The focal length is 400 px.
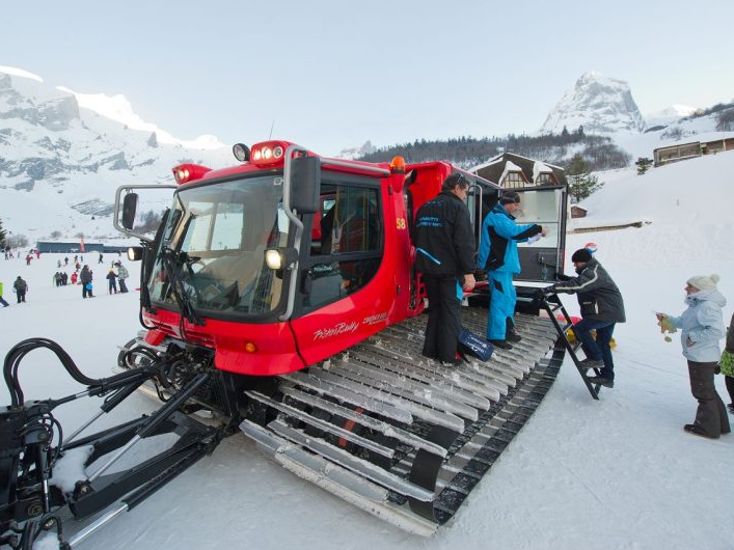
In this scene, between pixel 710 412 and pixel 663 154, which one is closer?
pixel 710 412

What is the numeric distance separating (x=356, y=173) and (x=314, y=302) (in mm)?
1252

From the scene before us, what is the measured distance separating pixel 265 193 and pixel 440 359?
2.14m

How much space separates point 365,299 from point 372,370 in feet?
2.07

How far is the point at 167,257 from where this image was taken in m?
3.35

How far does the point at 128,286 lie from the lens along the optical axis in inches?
905

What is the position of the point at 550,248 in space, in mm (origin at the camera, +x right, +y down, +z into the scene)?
(3249, -472, 6998)

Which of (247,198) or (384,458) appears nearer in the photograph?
(384,458)

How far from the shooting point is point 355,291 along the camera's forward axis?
3.54m

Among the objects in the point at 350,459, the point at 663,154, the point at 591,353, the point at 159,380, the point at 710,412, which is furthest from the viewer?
the point at 663,154

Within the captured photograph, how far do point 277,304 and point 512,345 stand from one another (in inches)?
114

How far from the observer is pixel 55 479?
2.40 metres

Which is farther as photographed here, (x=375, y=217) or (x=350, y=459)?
(x=375, y=217)

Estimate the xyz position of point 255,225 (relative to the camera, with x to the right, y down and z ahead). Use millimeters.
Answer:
(-890, -398, 3192)

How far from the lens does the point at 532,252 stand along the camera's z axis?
729 cm

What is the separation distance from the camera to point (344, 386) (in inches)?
125

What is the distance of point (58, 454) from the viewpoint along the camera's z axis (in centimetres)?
246

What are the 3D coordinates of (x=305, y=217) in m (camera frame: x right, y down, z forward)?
(-0.46, -0.44, 2.99)

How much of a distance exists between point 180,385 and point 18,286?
17.4 metres

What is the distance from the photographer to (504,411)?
164 inches

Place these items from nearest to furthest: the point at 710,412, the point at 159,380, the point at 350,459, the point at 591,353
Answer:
1. the point at 350,459
2. the point at 159,380
3. the point at 710,412
4. the point at 591,353

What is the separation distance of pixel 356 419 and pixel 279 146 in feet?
6.76

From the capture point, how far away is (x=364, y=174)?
3.66 m
